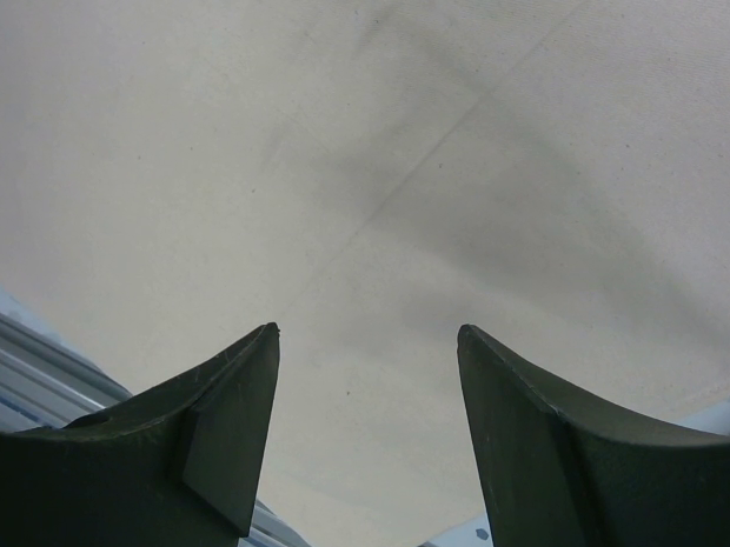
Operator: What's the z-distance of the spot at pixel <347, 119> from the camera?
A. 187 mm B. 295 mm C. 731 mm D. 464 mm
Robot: A
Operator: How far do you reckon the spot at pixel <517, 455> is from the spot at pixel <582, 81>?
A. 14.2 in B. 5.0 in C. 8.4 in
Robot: B
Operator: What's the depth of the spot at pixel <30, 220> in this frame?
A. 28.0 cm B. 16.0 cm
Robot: A
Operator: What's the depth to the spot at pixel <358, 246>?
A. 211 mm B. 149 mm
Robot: A
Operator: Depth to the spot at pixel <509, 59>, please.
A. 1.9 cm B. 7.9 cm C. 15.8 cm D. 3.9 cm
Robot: C
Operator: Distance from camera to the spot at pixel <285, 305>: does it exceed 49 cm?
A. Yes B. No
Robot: B
